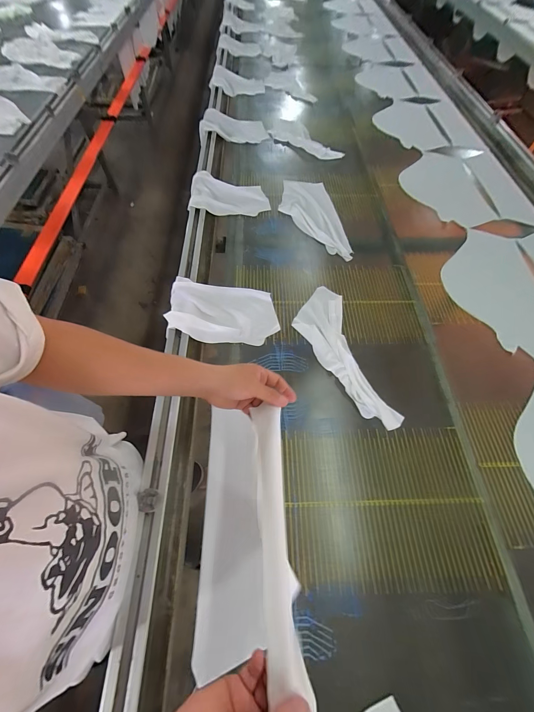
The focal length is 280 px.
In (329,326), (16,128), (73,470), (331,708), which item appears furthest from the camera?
(16,128)

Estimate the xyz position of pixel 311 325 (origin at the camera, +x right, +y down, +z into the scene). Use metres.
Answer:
(0.118, -0.080, 0.731)

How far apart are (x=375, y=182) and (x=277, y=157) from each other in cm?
42.4

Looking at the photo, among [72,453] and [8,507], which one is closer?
[8,507]

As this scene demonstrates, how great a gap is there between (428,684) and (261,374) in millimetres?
533

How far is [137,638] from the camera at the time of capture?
42.5 cm

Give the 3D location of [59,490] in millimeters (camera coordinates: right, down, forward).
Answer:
(-212, 137, 283)

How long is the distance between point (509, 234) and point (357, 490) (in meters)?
1.104

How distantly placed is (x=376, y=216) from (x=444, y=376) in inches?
24.14

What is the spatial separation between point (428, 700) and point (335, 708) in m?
0.140

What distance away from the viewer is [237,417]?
1.857ft

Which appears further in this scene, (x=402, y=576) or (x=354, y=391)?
(x=354, y=391)

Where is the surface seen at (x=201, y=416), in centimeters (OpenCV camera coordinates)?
(-33.2, 30.8, 140.4)

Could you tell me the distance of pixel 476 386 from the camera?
683mm

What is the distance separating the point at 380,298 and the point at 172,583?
2.644ft

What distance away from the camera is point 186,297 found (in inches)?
28.21

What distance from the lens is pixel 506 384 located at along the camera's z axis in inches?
26.65

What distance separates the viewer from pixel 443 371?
707 millimetres

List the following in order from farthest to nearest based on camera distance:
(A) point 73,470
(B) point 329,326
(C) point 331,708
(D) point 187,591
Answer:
(D) point 187,591 > (B) point 329,326 > (C) point 331,708 > (A) point 73,470

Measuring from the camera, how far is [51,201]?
6.734ft

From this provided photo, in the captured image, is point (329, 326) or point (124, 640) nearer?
point (124, 640)

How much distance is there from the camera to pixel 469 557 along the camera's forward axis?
50.0cm

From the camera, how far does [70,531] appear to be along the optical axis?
278mm
